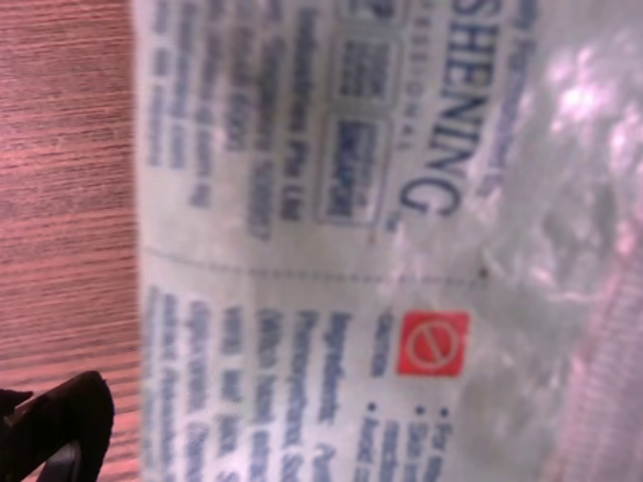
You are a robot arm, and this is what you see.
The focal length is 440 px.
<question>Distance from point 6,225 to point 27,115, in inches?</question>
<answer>Around 1.3in, point to point.</answer>
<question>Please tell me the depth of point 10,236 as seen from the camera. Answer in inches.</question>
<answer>It's roughly 5.3in from the lens.</answer>
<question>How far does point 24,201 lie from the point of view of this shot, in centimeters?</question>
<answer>The depth is 13.3cm.</answer>
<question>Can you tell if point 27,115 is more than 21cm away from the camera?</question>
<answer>No.</answer>
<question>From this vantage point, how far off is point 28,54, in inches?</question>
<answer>I'd estimate 4.9in.</answer>
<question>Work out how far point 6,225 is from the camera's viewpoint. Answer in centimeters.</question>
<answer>I'd estimate 13.4cm.</answer>
